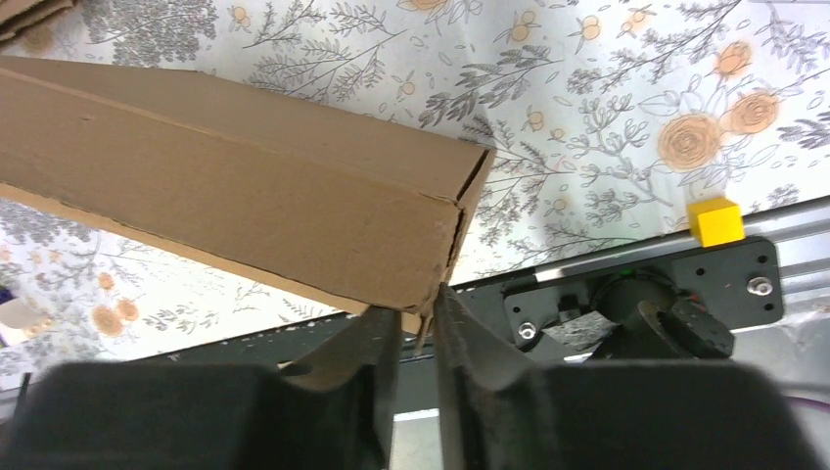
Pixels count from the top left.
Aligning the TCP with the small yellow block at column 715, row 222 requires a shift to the right.
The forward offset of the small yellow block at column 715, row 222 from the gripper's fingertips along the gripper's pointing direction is 11.2 cm.
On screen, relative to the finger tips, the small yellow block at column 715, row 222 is higher.
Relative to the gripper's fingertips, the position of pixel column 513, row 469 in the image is lower.
